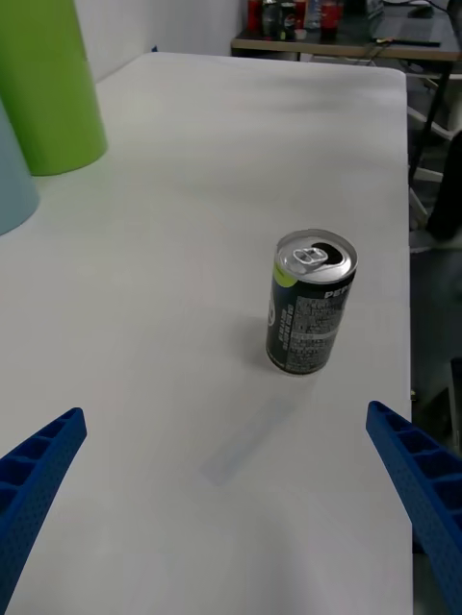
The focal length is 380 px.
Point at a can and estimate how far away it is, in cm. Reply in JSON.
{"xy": [309, 313], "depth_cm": 24.2}
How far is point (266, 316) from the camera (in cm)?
33.9
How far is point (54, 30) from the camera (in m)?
0.42
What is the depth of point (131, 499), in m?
0.24
